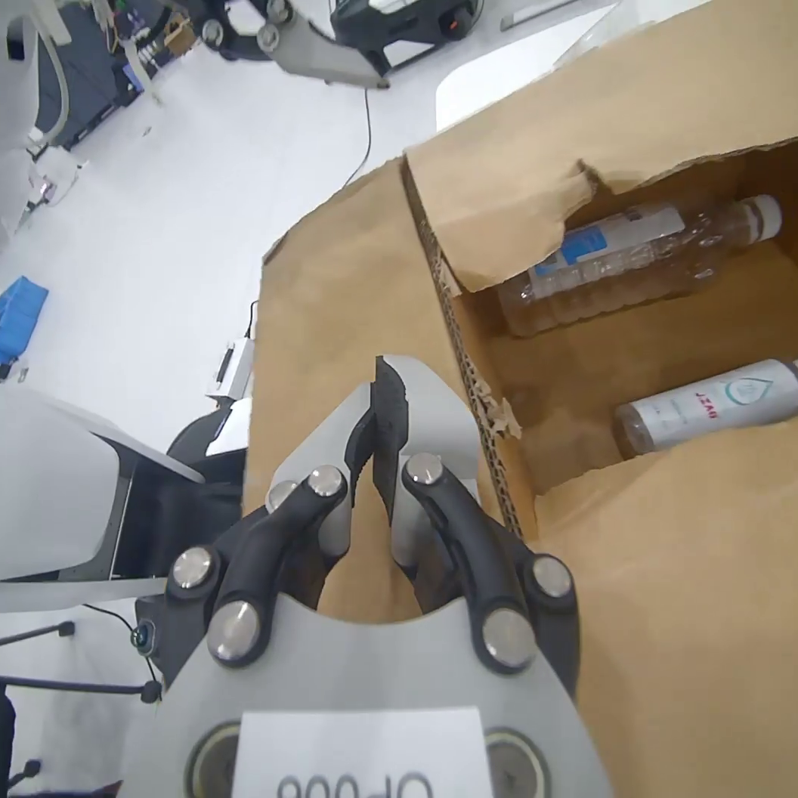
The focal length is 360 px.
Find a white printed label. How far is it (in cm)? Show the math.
Pixel: (637, 225)
Opposite edges: (531, 280), (675, 208)
Span in the image = √((675 − 531)² + (280 − 208)²) = 161 px
True span ≈ 9.8 cm
Depth = focal length × true span ÷ span in the image = 360 × 9.8 ÷ 161 = 21.9 cm
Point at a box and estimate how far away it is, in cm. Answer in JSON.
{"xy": [721, 561], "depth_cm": 9.8}
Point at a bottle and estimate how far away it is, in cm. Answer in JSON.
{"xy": [637, 256], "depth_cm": 23.5}
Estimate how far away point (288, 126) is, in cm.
201.1
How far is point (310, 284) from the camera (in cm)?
21.4
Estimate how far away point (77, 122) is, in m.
3.743
